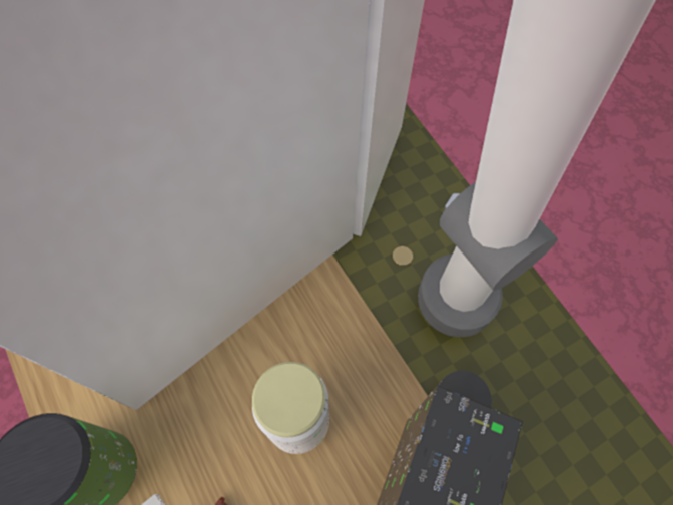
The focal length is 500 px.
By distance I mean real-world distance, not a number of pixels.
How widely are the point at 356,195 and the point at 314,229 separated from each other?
0.06 meters

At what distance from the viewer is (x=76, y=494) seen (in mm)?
386

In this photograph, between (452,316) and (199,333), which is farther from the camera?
(452,316)

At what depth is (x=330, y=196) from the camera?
477mm

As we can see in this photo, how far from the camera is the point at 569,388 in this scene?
520mm

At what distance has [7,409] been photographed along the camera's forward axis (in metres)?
1.41

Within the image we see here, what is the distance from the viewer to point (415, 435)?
36.9 centimetres

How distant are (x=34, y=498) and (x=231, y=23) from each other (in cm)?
35.7

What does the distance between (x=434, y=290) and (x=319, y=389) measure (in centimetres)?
19.6

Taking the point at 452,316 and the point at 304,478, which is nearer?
the point at 304,478

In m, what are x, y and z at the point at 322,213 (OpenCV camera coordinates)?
(-0.012, -0.038, 0.491)

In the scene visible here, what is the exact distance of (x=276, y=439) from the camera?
0.40 metres

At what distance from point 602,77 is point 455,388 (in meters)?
0.36

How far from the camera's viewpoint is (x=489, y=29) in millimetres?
2107

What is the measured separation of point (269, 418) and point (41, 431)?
0.572 feet

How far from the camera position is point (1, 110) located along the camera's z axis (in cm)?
21.1

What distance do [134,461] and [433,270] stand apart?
34.8 centimetres

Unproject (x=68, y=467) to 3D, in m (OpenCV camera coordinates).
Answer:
(-0.198, 0.159, 0.386)

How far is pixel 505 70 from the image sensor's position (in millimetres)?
228

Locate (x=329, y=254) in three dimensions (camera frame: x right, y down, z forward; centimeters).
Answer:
(-0.6, 0.2, 58.2)
